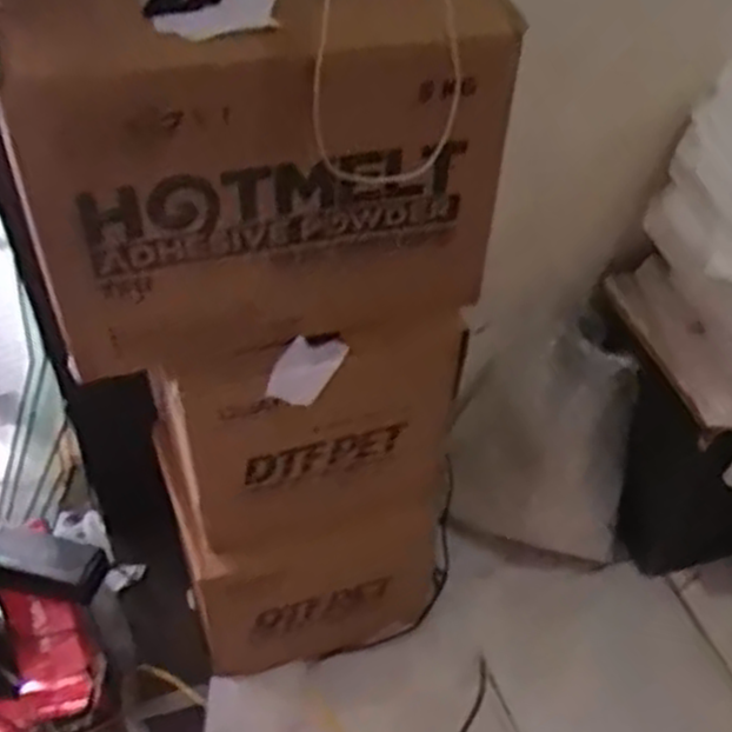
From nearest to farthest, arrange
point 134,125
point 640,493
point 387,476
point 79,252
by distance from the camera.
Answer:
point 134,125 < point 79,252 < point 387,476 < point 640,493

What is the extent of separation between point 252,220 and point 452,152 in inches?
9.57

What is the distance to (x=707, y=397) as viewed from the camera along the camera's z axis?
4.940 ft

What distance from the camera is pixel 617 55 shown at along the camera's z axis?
57.80 inches

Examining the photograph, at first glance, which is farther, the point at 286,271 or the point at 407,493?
the point at 407,493

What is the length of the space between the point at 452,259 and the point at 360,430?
0.265 metres

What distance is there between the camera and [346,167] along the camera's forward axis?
3.564 ft

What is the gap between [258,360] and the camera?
1207mm

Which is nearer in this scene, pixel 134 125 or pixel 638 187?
pixel 134 125

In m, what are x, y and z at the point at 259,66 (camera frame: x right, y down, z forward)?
(-0.099, -0.281, 0.962)

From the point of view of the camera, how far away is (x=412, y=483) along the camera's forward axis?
4.593 feet

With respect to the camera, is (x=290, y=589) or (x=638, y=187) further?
(x=638, y=187)

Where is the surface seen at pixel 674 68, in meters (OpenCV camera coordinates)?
(0.482, -0.450, 1.491)

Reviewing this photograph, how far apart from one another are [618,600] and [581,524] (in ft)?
0.517

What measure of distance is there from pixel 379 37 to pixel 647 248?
2.817 ft

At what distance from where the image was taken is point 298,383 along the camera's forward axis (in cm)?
121.8

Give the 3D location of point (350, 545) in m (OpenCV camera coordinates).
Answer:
(-0.024, 0.287, 1.440)

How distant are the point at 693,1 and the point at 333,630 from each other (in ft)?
3.681

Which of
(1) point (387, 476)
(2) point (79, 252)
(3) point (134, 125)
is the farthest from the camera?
(1) point (387, 476)

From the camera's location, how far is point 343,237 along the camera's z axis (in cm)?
114.7

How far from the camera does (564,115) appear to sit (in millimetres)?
1542

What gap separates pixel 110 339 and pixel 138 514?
26.11 inches

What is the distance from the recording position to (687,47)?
1472mm
